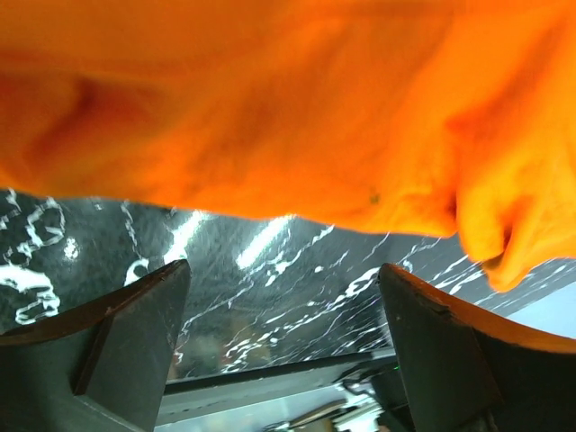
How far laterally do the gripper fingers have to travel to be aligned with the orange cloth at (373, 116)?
1.1 inches to the right
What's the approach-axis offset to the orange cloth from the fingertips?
Around 0.4 inches
